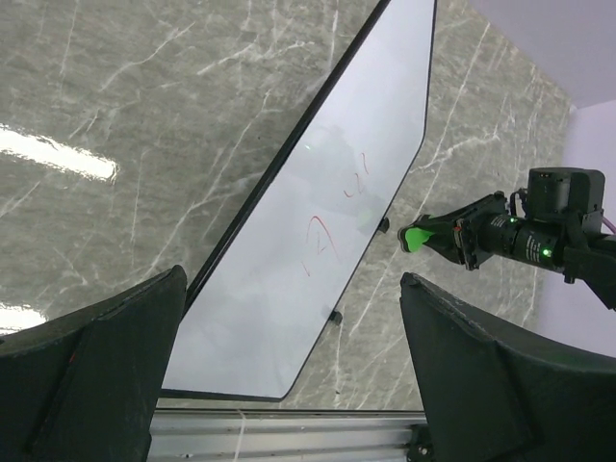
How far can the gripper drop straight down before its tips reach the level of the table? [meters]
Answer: Approximately 0.294 m
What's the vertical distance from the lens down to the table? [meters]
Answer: Approximately 0.425 m
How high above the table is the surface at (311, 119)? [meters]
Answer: Approximately 0.213 m
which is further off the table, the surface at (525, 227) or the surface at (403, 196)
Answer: The surface at (525, 227)
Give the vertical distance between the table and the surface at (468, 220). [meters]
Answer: Approximately 0.107 m
